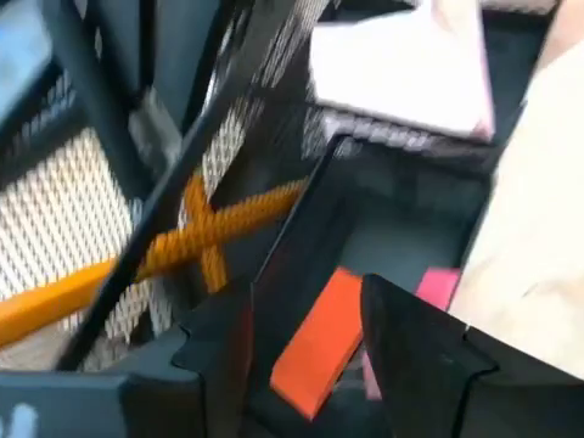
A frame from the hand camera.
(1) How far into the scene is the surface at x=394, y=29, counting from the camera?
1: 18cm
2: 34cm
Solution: 1
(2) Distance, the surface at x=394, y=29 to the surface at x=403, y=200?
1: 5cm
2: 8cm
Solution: 2
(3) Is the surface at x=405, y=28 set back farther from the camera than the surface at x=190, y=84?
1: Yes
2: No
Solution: 1
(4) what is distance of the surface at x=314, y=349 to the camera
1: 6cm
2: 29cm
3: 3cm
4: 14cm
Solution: 4
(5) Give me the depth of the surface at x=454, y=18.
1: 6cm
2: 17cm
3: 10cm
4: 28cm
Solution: 2
